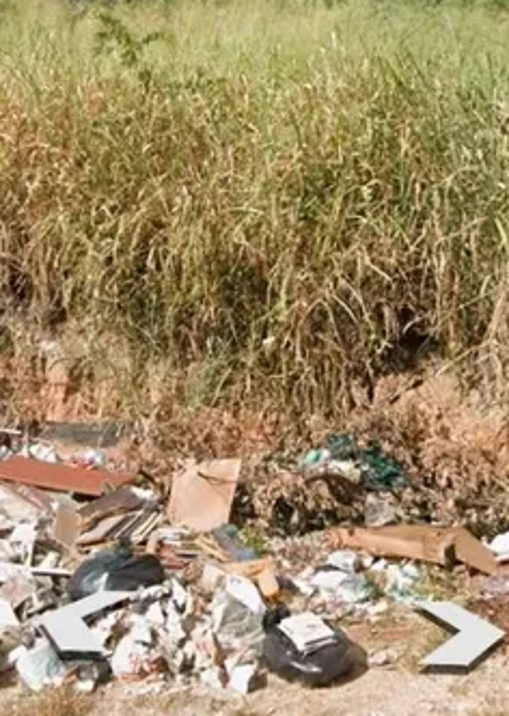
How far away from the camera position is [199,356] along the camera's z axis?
4503 mm

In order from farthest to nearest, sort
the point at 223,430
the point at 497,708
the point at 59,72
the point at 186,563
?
the point at 59,72, the point at 223,430, the point at 186,563, the point at 497,708

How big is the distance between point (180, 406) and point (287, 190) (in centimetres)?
107

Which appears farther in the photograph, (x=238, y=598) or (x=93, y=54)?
(x=93, y=54)

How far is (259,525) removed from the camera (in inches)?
149

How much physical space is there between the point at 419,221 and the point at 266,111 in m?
0.91

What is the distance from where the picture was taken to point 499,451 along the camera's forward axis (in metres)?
4.08

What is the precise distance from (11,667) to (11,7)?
4776mm

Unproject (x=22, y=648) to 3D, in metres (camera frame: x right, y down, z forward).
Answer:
(-0.69, 0.87, 3.00)

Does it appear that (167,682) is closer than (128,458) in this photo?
Yes

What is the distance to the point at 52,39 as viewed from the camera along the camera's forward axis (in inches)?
216

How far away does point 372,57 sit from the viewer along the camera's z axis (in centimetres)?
468

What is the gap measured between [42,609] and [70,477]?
3.22 feet

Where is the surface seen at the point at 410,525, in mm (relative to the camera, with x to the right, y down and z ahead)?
(589, 629, 3756)

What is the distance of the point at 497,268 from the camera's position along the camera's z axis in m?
4.21

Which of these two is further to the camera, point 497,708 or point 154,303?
point 154,303

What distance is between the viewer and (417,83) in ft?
14.9

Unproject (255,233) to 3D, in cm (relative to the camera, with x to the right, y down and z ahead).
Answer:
(0, -55, 437)

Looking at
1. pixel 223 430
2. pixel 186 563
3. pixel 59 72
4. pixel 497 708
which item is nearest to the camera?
pixel 497 708

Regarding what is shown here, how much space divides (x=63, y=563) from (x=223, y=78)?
2.52m

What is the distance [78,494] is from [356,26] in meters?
2.86

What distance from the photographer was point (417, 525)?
3758mm

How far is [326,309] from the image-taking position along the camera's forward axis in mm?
4299
